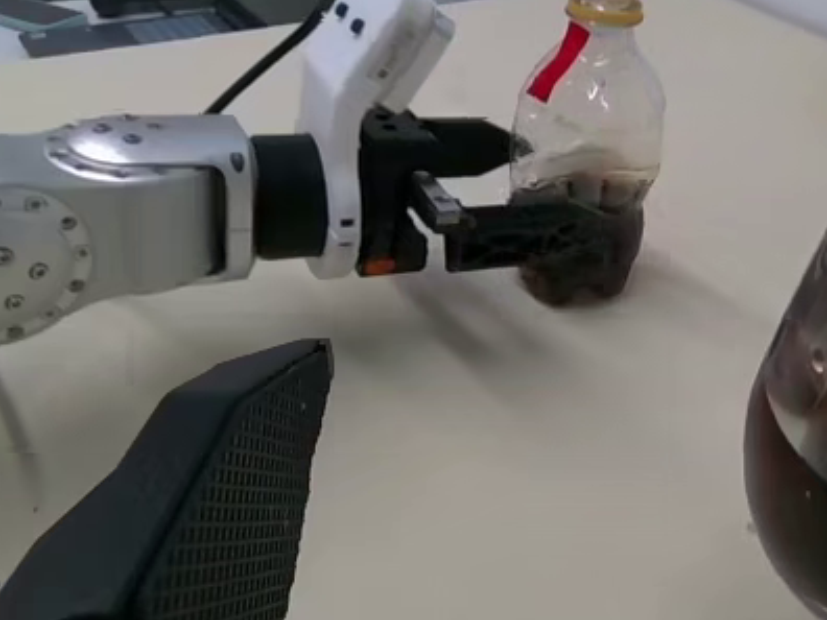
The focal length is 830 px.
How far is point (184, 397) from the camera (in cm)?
7.7
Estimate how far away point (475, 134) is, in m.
0.348
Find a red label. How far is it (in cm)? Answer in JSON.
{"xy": [579, 34], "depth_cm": 33.7}
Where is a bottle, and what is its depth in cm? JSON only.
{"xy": [587, 130], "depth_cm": 33.9}
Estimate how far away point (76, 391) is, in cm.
31.2
